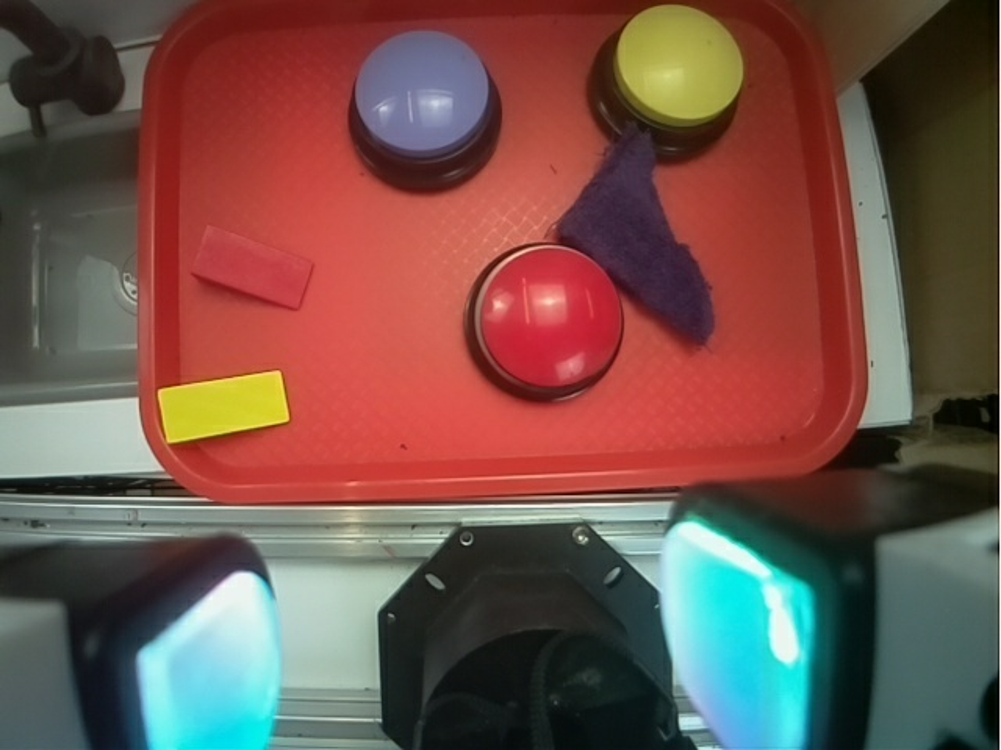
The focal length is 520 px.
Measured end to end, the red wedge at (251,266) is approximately 6.1cm.
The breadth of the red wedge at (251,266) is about 2.9cm.
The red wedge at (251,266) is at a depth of 28.4cm.
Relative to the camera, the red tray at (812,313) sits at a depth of 29.6cm.
